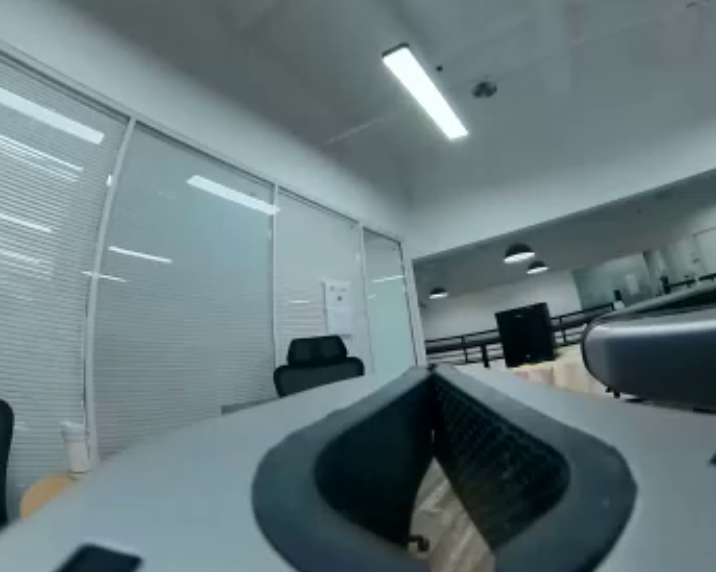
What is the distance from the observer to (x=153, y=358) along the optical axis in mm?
1505

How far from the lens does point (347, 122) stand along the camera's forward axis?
328.8cm

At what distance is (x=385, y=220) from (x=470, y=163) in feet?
4.45

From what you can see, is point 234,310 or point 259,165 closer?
point 234,310

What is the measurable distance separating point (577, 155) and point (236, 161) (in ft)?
11.42

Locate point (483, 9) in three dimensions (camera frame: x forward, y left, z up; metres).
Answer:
(1.840, -0.995, 2.325)

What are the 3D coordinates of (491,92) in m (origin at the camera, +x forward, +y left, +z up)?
(1.858, -0.958, 1.401)

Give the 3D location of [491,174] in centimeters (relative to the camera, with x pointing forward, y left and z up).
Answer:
(342.2, -162.6, 133.5)

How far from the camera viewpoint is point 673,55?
1.84m

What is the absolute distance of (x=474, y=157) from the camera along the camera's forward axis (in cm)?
356.4

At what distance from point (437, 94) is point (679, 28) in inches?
121.63

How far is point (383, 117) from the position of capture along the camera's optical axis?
2584 millimetres

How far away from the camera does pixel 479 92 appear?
1.90 m

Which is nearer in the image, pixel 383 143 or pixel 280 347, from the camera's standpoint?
pixel 280 347

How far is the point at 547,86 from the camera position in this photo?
8.775 ft

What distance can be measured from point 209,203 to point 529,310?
96.21 inches

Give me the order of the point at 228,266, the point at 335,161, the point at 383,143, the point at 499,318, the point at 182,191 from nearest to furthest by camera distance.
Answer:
the point at 182,191
the point at 228,266
the point at 499,318
the point at 335,161
the point at 383,143

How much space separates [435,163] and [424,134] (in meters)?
0.45

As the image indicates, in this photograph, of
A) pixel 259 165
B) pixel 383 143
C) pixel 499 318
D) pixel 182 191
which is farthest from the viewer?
pixel 383 143

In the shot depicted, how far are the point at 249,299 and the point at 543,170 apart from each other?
330.1 centimetres

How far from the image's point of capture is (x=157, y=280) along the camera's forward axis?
1575 mm

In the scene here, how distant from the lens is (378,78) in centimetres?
267.5

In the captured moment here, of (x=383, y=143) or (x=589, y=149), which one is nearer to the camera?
(x=589, y=149)
